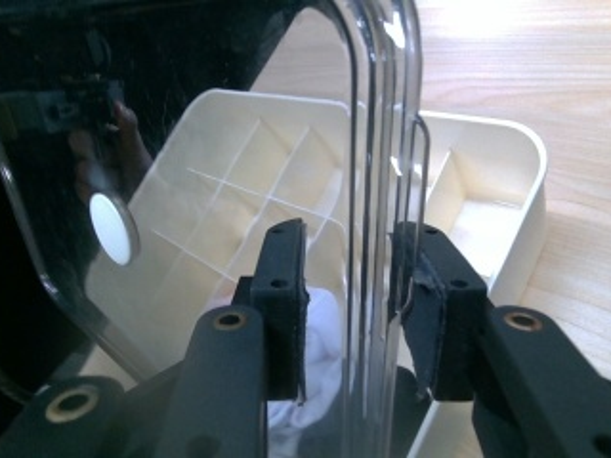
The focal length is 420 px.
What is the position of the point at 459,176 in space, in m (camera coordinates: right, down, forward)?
(0.093, -0.032, 0.247)

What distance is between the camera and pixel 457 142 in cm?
22.5

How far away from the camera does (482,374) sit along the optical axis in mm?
72

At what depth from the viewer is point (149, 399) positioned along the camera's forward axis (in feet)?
0.203

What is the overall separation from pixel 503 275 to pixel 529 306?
0.066m

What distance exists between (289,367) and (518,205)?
0.213m

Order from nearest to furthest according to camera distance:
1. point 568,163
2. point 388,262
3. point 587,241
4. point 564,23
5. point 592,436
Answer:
point 592,436 < point 388,262 < point 587,241 < point 568,163 < point 564,23

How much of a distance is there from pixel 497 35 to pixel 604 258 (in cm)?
19.1

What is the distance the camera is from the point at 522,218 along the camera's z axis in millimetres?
169

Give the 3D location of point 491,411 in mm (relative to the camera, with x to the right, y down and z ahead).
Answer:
(31, 31, 69)

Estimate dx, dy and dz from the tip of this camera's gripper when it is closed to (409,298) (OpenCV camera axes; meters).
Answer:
(0.012, 0.009, -0.020)

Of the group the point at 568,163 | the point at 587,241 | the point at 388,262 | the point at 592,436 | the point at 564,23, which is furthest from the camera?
the point at 564,23

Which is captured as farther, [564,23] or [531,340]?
[564,23]

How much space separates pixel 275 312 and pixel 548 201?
0.730 ft

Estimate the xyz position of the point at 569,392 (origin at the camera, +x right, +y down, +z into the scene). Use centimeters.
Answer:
(3.5, 2.2, 5.4)

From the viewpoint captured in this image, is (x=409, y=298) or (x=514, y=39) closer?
(x=409, y=298)

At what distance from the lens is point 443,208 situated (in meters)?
0.248

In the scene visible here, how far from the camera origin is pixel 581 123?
24.7cm

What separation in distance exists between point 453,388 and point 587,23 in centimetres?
30.4

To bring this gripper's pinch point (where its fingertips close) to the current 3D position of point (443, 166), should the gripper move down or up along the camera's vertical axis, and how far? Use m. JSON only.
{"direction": "up", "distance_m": 0.041}

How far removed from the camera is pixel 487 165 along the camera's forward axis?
227mm

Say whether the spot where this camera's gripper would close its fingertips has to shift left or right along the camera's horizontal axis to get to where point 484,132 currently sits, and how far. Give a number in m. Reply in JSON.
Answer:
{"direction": "right", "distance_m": 0.078}

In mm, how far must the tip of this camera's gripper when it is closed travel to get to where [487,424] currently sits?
54

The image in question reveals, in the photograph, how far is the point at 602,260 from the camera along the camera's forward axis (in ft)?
0.697

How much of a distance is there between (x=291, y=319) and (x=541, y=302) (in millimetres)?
196

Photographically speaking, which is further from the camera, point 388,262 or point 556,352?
point 388,262

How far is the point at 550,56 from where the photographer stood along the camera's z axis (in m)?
0.278
